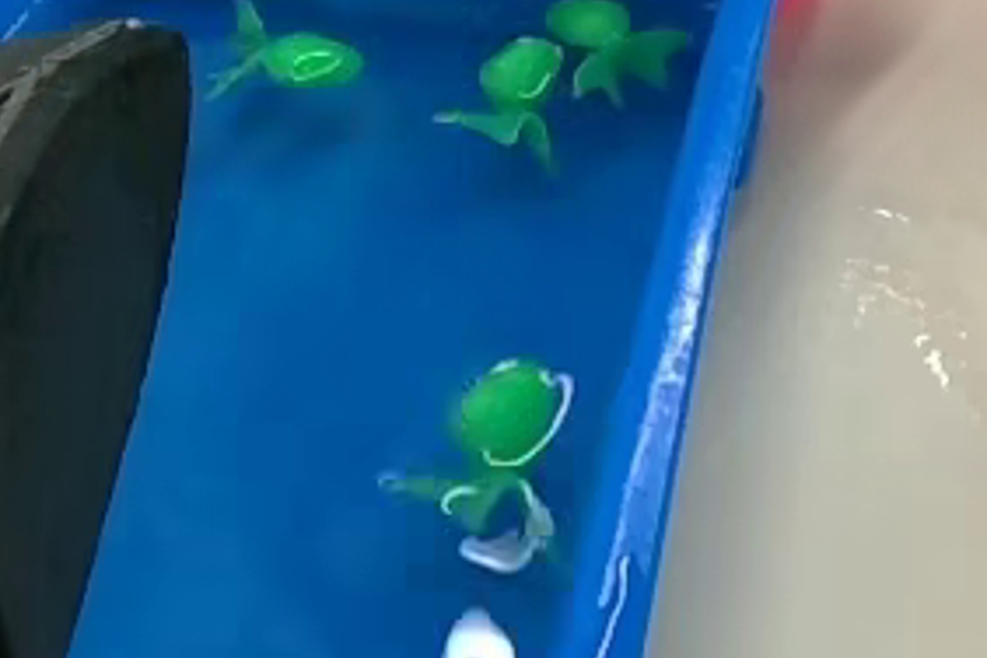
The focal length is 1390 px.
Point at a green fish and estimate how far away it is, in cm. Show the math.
Location: (593, 22)
Endpoints: (551, 29), (666, 80)
Size in the image = √((666 - 551)² + (80 - 29)²) = 126 px
Physical size ≈ 3.1 cm
Distance from the camera = focal length × physical size / size in the image = 1390 × 3.1 / 126 = 34.2 cm
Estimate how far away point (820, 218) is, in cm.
33.4
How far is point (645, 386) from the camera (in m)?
0.200
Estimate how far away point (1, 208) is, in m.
0.064
